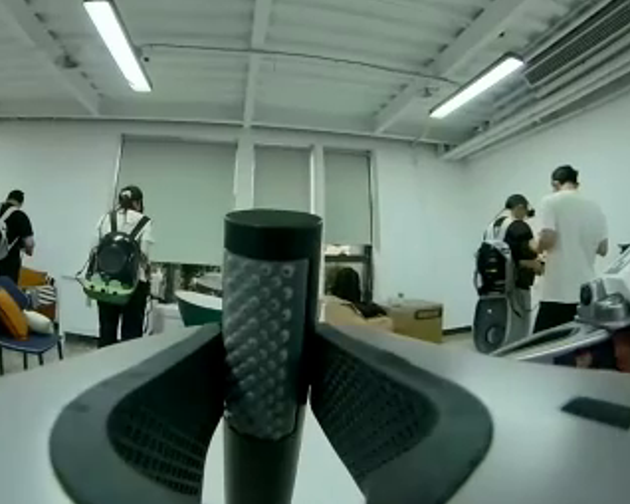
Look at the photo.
estimated depth of pixel <109, 20>: 1.20 metres
shallower of pixel <173, 24> and pixel <383, 185>: Pixel <173, 24>
pixel <238, 155> z distance from camera: 3.41 metres
larger camera distance pixel <325, 4> or pixel <50, 163>: Pixel <50, 163>
pixel <36, 76> depth estimate: 1.95 metres
distance pixel <238, 155> to pixel <173, 24>: 1.83 metres
